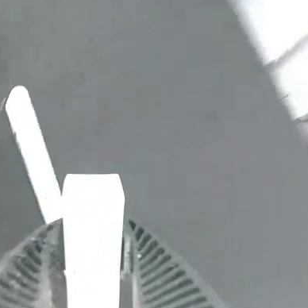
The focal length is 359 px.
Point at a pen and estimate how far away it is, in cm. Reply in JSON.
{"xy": [32, 151], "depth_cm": 23.9}
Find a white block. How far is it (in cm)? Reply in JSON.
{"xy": [93, 274], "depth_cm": 12.6}
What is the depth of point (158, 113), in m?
0.281
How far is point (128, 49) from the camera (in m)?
0.277
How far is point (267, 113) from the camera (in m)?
0.325
